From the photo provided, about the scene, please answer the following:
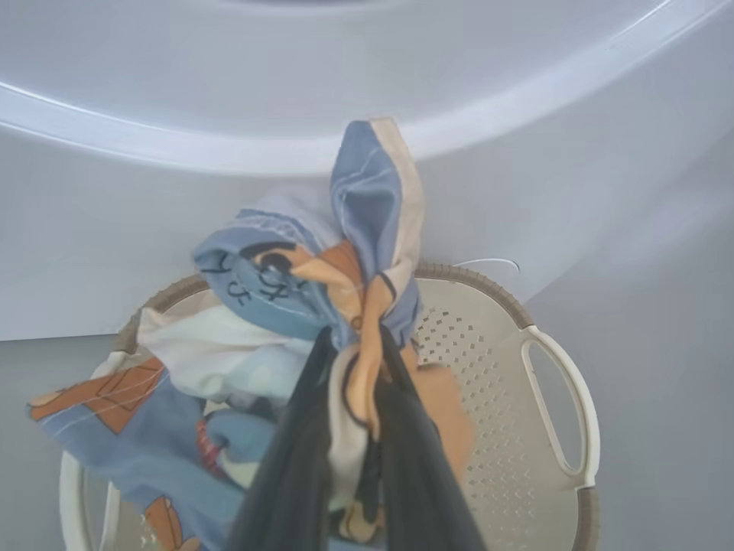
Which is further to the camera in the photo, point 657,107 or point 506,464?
point 506,464

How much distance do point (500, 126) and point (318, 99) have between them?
0.10 metres

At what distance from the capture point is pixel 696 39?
0.18m

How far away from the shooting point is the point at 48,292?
0.881 ft

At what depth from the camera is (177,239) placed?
24.4 centimetres

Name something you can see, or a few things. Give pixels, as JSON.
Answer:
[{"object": "basket", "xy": [563, 368]}]

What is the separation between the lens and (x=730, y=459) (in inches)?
15.93

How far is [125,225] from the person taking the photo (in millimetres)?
224

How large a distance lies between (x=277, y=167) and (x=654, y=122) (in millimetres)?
228

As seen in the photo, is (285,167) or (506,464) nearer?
(285,167)

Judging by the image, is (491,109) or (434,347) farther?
(434,347)

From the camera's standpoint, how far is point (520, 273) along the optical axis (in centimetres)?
37.6

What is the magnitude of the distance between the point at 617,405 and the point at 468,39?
1.412 feet

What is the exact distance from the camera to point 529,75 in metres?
0.20

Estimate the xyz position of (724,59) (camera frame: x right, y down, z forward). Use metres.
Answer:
(0.191, -0.116, 0.190)

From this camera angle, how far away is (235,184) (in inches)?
8.31

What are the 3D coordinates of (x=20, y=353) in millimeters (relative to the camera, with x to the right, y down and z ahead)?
(-328, 74, 335)

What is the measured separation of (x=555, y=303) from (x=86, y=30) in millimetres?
508
